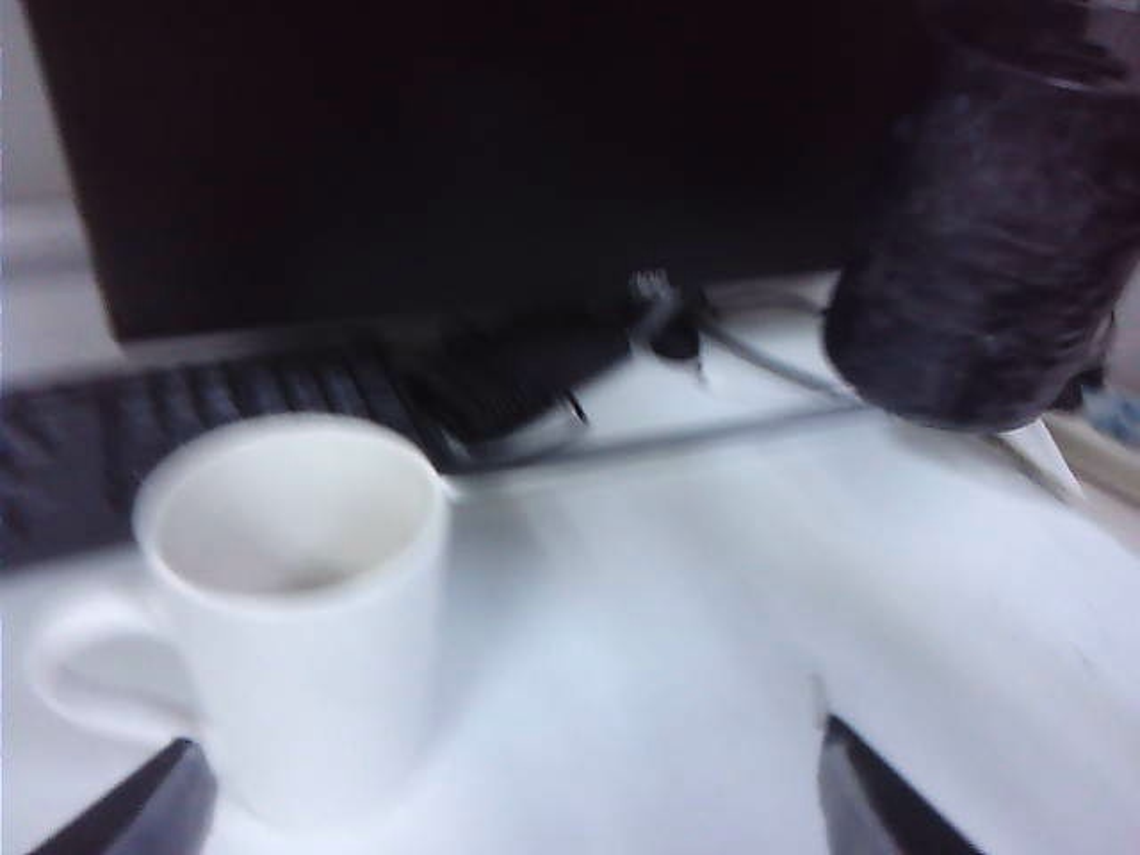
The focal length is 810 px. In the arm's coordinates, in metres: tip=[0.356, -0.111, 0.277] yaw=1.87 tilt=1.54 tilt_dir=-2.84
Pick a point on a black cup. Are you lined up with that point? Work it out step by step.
Black cup: pixel (987, 216)
Going straight down, the gripper lands: below the image
Offset right in the image ≈ 0.100 m
Offset up in the image ≈ 0.129 m
Image right, in the arm's axes = (cos(yaw), sin(yaw)) = (cos(1.87), sin(1.87)) = (-0.295, 0.956)
Image up, in the arm's axes = (-sin(yaw), cos(yaw)) = (-0.956, -0.295)
Move = offset right · image right + offset up · image up = 0.100 · (-0.295, 0.956) + 0.129 · (-0.956, -0.295) = (-0.153, 0.058) m
Target = tip + move = (0.356, -0.111) + (-0.153, 0.058) = (0.203, -0.053) m
Length of the move = √((-0.153)² + 0.058²) = 0.164 m
Lined up (within 0.02 m)? 0.164 ≥ 0.02, so no
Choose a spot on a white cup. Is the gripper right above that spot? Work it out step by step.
White cup: pixel (293, 604)
Going straight down, the gripper lands: below the image
Offset right in the image ≈ -0.062 m
Offset up in the image ≈ 0.098 m
Image right, in the arm's axes = (cos(yaw), sin(yaw)) = (cos(1.87), sin(1.87)) = (-0.295, 0.956)
Image up, in the arm's axes = (-sin(yaw), cos(yaw)) = (-0.956, -0.295)
Move = offset right · image right + offset up · image up = -0.062 · (-0.295, 0.956) + 0.098 · (-0.956, -0.295) = (-0.075, -0.088) m
Target = tip + move = (0.356, -0.111) + (-0.075, -0.088) = (0.281, -0.199) m
Length of the move = √((-0.075)² + (-0.088)²) = 0.116 m
Lined up (within 0.02 m)? 0.116 ≥ 0.02, so no
